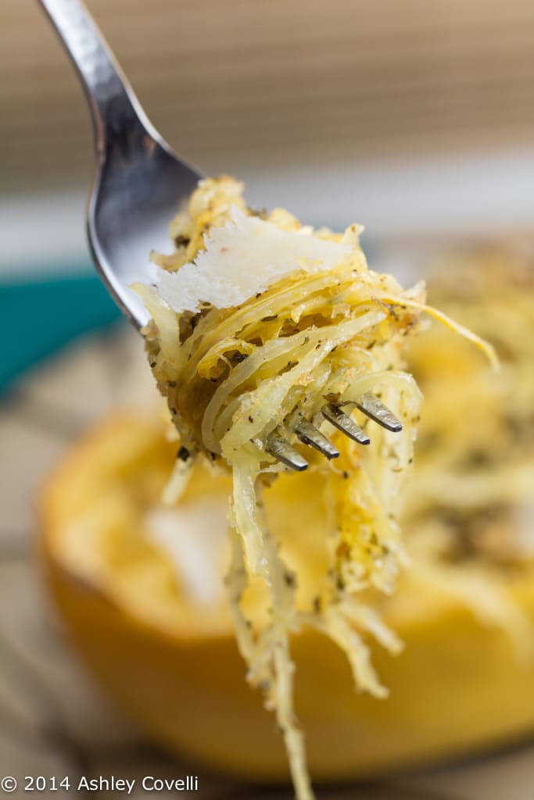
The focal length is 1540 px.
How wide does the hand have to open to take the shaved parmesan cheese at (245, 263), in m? 0.015
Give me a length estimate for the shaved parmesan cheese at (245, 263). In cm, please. 3.3
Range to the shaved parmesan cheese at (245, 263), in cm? 26.3
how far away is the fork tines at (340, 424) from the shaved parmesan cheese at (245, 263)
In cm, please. 3.2
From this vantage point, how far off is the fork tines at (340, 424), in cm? 25.6
